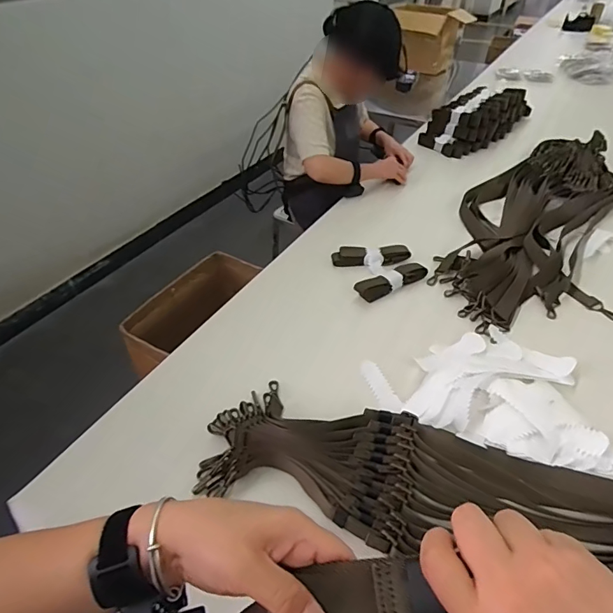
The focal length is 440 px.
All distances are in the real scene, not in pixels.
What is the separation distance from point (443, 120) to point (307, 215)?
2.200 ft

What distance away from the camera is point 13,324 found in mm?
2033

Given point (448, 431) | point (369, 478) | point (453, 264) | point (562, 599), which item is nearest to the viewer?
point (562, 599)

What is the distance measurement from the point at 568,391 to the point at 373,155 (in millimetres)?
1143

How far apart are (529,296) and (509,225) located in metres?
0.311

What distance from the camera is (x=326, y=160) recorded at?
1.302 m

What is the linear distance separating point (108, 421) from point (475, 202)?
113.1 centimetres

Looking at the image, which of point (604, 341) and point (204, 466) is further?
point (604, 341)

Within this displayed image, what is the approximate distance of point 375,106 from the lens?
8.766ft

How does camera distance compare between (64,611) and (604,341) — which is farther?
(604,341)

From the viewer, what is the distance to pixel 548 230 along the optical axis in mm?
1211

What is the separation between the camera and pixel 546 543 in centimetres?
23.3

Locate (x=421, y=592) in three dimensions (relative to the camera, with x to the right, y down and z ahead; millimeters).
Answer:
(66, 164, 251)

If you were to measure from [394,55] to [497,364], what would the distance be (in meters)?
0.998

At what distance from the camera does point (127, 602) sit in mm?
297

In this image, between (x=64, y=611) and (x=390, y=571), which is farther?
(x=64, y=611)

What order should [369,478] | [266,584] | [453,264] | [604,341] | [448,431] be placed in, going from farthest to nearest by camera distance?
[453,264] > [604,341] > [448,431] > [369,478] > [266,584]

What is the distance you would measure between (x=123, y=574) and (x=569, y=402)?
0.819 meters

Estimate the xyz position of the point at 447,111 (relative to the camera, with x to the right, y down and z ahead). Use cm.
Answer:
(53.1, -73.5, 165.1)

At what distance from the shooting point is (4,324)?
6.447 feet

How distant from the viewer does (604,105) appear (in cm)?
211.6

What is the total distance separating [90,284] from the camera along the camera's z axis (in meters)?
2.322

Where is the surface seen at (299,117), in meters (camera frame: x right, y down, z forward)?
(-0.020, -0.577, 1.341)
